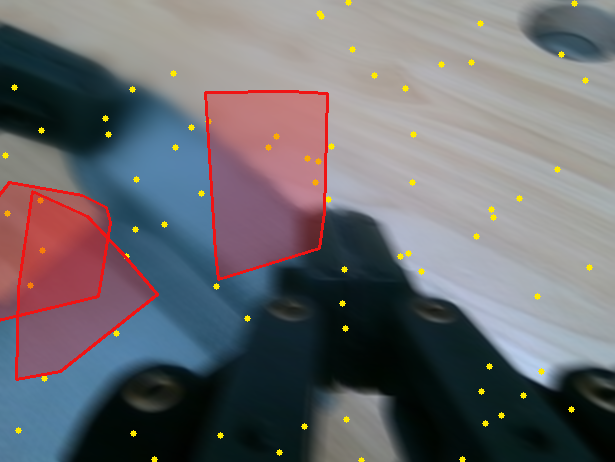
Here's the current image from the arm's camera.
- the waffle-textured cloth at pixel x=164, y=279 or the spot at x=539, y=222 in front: The waffle-textured cloth at pixel x=164, y=279.
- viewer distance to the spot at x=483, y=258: 16 centimetres.
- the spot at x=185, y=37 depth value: 24 centimetres.
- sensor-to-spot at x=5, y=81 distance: 11 centimetres.
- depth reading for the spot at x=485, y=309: 15 centimetres.
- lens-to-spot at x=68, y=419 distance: 13 centimetres.
